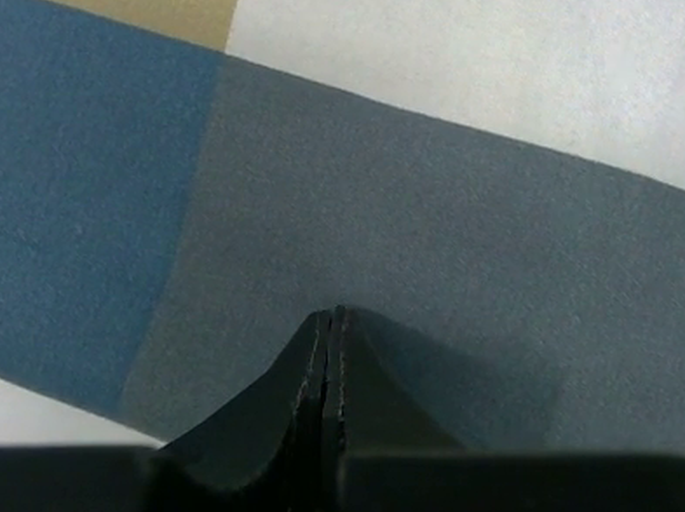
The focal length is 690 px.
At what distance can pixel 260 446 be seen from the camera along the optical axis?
80mm

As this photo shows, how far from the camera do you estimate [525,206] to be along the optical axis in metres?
0.140

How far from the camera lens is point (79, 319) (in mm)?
159

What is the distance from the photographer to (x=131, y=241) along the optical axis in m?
0.154

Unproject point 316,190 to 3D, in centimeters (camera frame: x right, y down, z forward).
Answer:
(-0.5, -1.4, 14.6)

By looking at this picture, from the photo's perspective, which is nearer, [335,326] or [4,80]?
[335,326]

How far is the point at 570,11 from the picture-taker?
13.4cm

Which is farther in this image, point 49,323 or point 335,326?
point 49,323

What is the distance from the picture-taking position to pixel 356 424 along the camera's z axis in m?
0.087

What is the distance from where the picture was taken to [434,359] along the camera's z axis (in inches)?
5.72

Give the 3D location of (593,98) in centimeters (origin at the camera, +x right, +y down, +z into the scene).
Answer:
(5.0, -3.1, 13.5)

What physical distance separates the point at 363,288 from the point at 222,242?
0.032 meters

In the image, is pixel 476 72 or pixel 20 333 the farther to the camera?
pixel 20 333

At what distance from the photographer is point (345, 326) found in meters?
0.134

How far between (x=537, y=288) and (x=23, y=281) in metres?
0.115

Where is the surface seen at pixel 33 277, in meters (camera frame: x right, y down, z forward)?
(-0.071, 0.005, 0.159)

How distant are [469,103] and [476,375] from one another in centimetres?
5.6

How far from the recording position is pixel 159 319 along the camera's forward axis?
0.155 meters

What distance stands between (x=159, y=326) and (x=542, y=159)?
0.297 feet

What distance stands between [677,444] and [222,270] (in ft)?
0.334

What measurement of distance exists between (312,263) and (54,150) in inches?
2.51
